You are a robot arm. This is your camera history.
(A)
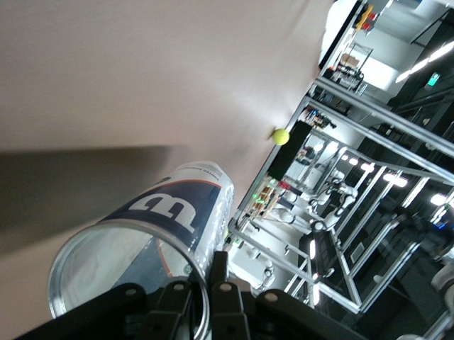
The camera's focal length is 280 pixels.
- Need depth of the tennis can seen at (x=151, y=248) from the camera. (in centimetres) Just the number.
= 19.6
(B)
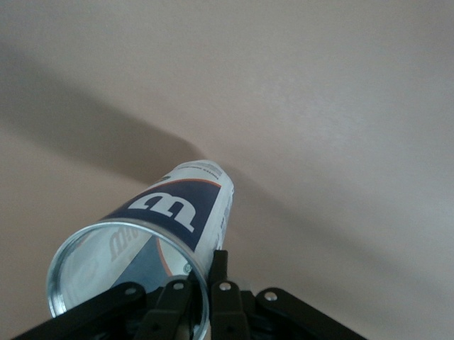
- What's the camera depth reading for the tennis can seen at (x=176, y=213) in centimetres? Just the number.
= 14.2
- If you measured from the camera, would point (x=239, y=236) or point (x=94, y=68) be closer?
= point (x=94, y=68)
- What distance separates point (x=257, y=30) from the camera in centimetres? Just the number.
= 31.5
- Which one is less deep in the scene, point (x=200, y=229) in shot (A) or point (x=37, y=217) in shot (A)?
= point (x=200, y=229) in shot (A)
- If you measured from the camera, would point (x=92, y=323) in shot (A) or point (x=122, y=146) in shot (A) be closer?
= point (x=92, y=323) in shot (A)
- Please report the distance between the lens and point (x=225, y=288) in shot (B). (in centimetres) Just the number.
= 11.8
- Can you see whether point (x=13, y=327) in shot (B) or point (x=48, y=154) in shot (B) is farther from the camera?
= point (x=13, y=327) in shot (B)
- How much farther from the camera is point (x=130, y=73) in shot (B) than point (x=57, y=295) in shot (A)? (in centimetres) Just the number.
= 18.4
